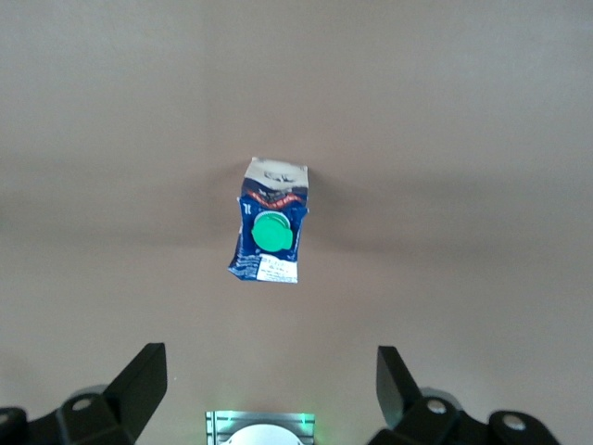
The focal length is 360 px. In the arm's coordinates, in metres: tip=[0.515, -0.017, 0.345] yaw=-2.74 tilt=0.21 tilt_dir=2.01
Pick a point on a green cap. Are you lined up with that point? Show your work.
Green cap: pixel (272, 234)
Where the gripper would land: (282, 238)
Error right in the picture ~ -0.008 m
Error up in the picture ~ 0.004 m
Picture right, in the arm's axes = (cos(yaw), sin(yaw)) = (cos(-2.74), sin(-2.74)) = (-0.920, -0.391)
Picture up, in the arm's axes = (-sin(yaw), cos(yaw)) = (0.391, -0.920)
Move = error right * picture right + error up * picture up = -0.008 * (-0.920, -0.391) + 0.004 * (0.391, -0.920) = (0.009, -0.001) m
Goal = tip + move = (0.515, -0.017) + (0.009, -0.001) = (0.524, -0.018) m
Length of the move = sqrt(0.009**2 + (-0.001)**2) = 0.009 m
Lined up (within 0.02 m)? 0.009 < 0.02, so yes
